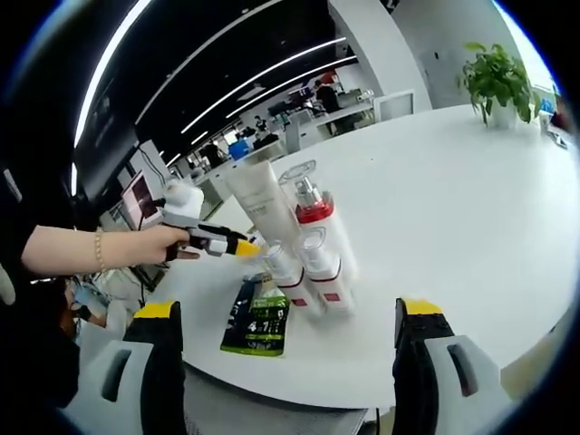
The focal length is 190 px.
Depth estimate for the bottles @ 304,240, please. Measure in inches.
About 6.5 in.

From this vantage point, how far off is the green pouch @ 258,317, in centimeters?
About 25.9 cm.

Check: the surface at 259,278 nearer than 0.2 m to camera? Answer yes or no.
No.

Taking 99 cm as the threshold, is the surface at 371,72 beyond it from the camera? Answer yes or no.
Yes.

